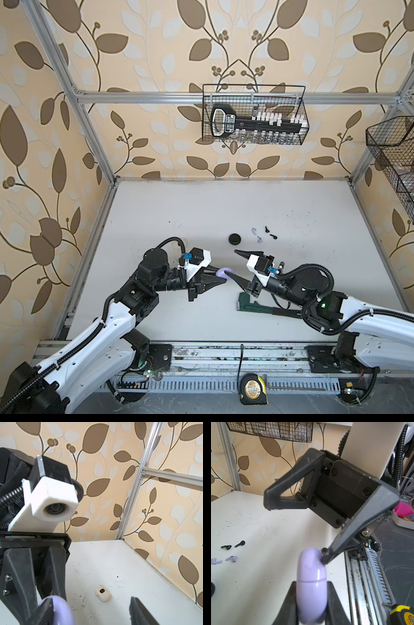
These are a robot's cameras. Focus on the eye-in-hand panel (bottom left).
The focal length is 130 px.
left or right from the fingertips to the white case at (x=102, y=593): Right
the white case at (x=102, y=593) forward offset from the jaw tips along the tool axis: 9 in
